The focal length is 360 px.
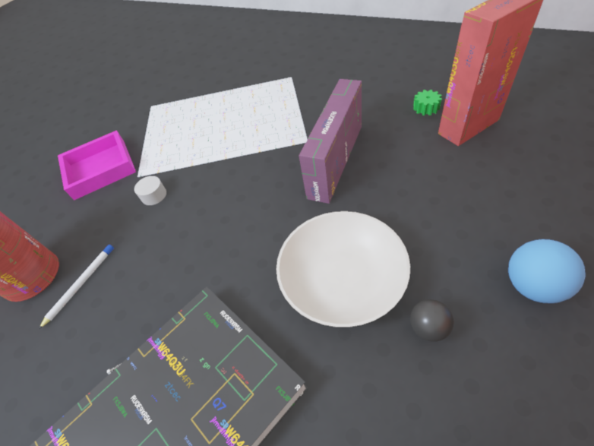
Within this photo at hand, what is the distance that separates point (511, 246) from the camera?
1.429 ft

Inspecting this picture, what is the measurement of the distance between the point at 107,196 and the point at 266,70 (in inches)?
16.38

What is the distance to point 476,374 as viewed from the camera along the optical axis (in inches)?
14.00

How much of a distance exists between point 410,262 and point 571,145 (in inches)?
12.50

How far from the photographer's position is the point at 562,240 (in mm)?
431

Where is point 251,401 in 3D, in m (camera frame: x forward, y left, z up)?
(0.347, 0.044, -0.174)

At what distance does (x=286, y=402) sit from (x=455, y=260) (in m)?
0.257

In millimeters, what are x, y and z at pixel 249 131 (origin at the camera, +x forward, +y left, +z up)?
(647, 86, 167)

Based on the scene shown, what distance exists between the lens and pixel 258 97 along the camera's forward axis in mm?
708

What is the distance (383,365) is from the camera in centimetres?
37.4

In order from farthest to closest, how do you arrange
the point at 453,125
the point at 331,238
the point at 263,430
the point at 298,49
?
the point at 298,49 → the point at 453,125 → the point at 331,238 → the point at 263,430

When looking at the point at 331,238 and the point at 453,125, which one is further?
the point at 453,125

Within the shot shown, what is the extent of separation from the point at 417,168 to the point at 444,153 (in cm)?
5.2

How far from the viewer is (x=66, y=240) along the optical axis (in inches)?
21.51

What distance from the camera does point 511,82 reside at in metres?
0.518

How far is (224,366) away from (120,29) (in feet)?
3.402

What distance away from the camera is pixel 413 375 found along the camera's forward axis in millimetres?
363

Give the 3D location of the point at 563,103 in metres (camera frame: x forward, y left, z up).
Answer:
(0.576, -0.432, 0.194)

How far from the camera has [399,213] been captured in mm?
490

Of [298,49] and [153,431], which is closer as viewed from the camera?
[153,431]

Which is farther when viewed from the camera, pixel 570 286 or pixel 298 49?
pixel 298 49

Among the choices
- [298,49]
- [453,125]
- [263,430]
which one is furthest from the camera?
[298,49]

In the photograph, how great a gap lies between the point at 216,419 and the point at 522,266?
1.122ft
